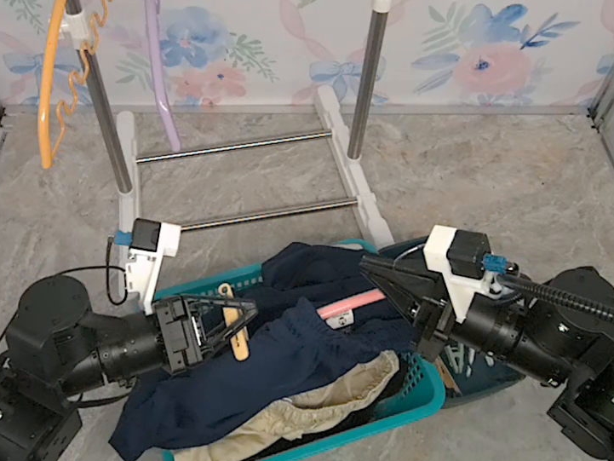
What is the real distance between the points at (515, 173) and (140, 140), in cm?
68.6
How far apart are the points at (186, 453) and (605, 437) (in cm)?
42.3
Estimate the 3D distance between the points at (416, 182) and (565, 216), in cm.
25.4
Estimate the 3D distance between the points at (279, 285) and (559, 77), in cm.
74.2
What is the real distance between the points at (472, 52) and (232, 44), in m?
0.444
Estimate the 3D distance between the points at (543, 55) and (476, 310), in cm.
76.6
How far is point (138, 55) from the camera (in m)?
1.178
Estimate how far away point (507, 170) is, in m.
1.149
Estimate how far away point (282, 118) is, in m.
1.223
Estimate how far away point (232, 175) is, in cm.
114.0
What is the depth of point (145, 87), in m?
1.235
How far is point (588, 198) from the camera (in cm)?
110.8
